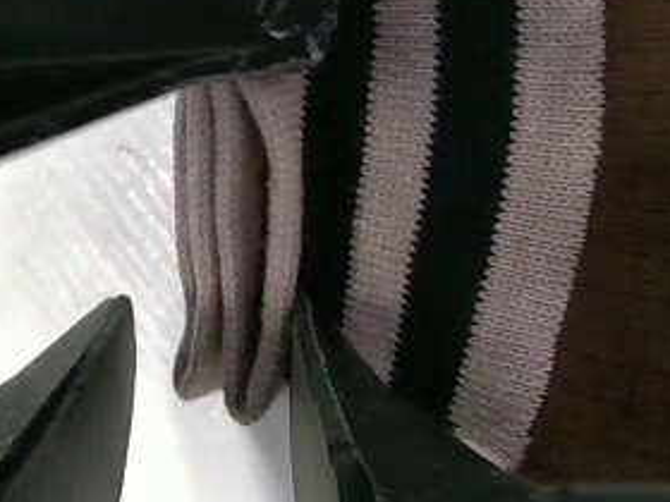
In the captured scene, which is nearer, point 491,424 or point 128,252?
point 491,424

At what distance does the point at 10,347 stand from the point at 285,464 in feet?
0.195

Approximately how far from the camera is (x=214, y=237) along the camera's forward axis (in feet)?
0.492

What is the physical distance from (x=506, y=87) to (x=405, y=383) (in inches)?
1.82

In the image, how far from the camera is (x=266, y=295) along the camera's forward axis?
14.7cm

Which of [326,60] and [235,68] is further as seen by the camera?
[326,60]

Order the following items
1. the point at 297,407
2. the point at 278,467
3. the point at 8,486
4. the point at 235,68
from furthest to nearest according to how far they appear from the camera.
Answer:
the point at 278,467, the point at 297,407, the point at 235,68, the point at 8,486

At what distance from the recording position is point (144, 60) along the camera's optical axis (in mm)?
95

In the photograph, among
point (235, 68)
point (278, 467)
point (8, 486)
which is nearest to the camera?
point (8, 486)

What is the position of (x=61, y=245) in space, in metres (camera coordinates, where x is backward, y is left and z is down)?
(-0.171, 0.051, -0.001)

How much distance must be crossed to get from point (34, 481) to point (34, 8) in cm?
4.3

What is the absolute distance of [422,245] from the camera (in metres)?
0.140

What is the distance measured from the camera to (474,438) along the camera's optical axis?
14.4 centimetres

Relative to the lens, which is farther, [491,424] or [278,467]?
[278,467]

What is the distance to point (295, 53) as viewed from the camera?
0.401 ft

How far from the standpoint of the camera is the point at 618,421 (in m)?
0.138

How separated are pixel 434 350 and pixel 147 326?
5.4 centimetres

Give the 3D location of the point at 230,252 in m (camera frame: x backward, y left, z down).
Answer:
(-0.146, 0.016, 0.000)

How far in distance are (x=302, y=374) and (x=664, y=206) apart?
0.054 m

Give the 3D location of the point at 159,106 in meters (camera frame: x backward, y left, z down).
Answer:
(-0.159, 0.030, -0.025)

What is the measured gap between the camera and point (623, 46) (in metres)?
0.131

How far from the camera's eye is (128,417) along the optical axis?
14.4 centimetres
